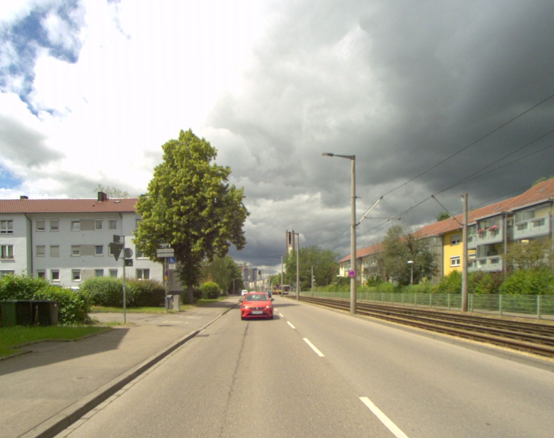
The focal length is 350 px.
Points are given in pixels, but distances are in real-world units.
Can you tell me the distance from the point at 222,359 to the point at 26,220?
121 ft

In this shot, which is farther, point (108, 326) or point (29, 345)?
point (108, 326)

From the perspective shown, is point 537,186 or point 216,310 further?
point 537,186

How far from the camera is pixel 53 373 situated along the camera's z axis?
239 inches

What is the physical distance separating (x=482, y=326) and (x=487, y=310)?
5.16 meters

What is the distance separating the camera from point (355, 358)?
783 cm

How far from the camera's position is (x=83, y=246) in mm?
35790

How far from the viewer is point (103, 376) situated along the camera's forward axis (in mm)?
5949

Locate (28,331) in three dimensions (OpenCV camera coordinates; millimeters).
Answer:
(-8078, 3566, 10485)

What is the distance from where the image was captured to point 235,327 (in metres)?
15.3

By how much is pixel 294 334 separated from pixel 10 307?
390 inches

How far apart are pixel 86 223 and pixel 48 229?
4810mm

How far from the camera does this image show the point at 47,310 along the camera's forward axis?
37.2 ft

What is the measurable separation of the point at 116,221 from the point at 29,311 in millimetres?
26783

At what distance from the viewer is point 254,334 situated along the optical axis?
12.4 meters

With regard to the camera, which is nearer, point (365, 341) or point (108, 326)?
point (365, 341)

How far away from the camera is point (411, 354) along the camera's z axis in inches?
327

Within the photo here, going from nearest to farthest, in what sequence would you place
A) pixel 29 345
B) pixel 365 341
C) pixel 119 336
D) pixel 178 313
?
pixel 29 345, pixel 365 341, pixel 119 336, pixel 178 313

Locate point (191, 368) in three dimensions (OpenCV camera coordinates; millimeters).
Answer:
(-1886, 3214, 7087)

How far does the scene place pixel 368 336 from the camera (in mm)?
11709

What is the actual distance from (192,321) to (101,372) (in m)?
11.5

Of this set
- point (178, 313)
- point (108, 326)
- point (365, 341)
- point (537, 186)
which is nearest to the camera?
point (365, 341)

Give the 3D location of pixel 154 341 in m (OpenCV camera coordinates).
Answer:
(-3.84, 3.77, 10.27)
